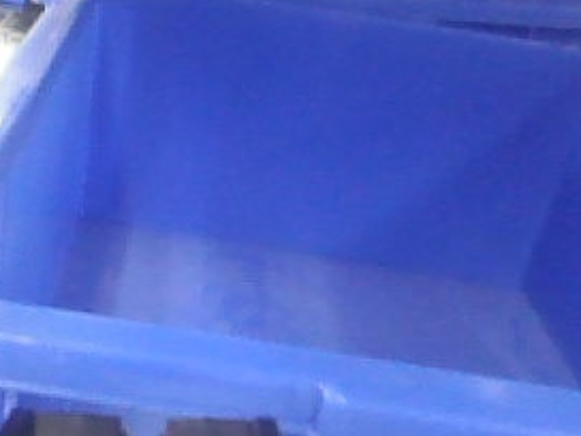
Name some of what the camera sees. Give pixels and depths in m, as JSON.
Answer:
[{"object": "blue bin", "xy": [353, 394], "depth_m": 0.251}]

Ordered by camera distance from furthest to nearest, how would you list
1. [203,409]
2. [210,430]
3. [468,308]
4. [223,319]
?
1. [468,308]
2. [223,319]
3. [203,409]
4. [210,430]

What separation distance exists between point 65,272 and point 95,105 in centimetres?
10.8

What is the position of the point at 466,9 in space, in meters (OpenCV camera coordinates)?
(0.106, -0.128, 0.683)

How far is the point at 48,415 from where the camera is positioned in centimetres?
11.1

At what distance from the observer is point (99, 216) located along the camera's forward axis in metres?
0.680

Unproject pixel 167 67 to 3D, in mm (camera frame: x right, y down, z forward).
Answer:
(-74, -92, 643)

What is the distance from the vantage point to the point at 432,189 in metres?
0.690

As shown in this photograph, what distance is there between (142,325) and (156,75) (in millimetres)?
409

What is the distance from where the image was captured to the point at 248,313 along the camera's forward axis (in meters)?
0.620

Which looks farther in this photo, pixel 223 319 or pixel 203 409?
pixel 223 319

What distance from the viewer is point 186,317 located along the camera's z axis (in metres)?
0.603

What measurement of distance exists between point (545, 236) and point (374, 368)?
0.449 metres

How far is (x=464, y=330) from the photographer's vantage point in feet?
2.159

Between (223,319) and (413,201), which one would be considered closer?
(223,319)

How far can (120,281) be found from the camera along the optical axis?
621 millimetres

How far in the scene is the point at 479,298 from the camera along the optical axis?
0.700 metres

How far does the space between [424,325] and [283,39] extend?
0.191 metres
